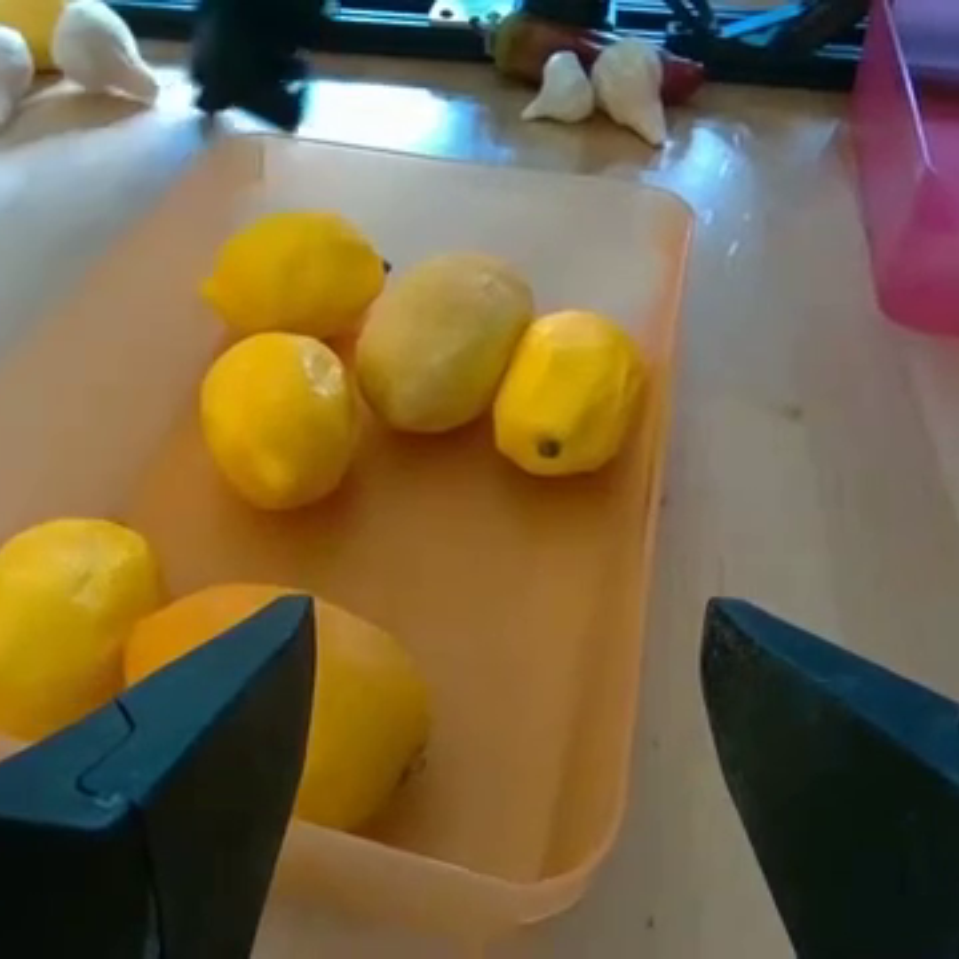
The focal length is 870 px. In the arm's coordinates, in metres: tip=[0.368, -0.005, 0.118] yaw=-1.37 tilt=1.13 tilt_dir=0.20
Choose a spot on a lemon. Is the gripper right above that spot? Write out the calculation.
Lemon: pixel (294, 281)
Where the gripper would land: (474, 951)
Error right in the picture ≈ -0.061 m
Error up in the picture ≈ 0.215 m
Picture right, in the arm's axes = (cos(yaw), sin(yaw)) = (cos(-1.37), sin(-1.37)) = (0.199, -0.980)
Picture up, in the arm's axes = (-sin(yaw), cos(yaw)) = (0.980, 0.199)
Move = error right * picture right + error up * picture up = -0.061 * (0.199, -0.980) + 0.215 * (0.980, 0.199) = (0.199, 0.103) m
Target = tip + move = (0.368, -0.005) + (0.199, 0.103) = (0.567, 0.098) m
Distance to move = sqrt(0.199^2 + 0.103^2) = 0.224 m
Lined up (within 0.02 m)? 0.224 >= 0.02, so no
